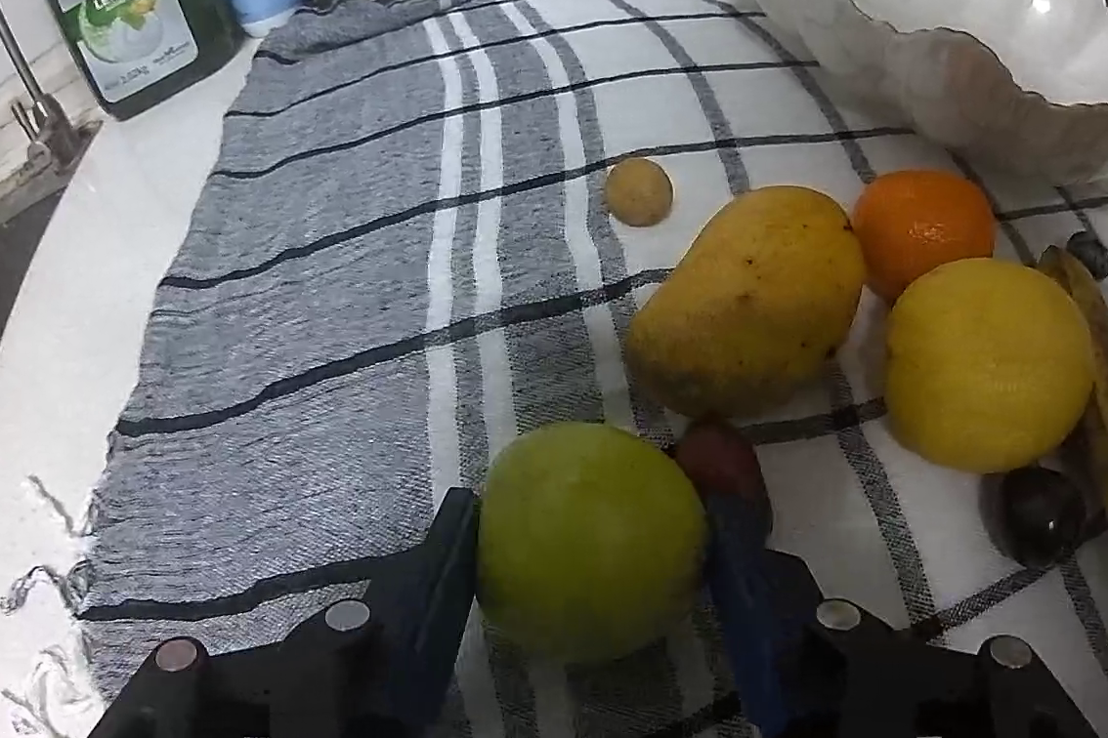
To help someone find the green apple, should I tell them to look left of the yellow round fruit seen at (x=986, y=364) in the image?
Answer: yes
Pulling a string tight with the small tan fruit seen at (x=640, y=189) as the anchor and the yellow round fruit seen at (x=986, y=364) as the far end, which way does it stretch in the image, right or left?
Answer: right
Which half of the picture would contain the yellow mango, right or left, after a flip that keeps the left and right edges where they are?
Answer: right
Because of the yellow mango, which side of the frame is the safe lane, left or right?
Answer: left
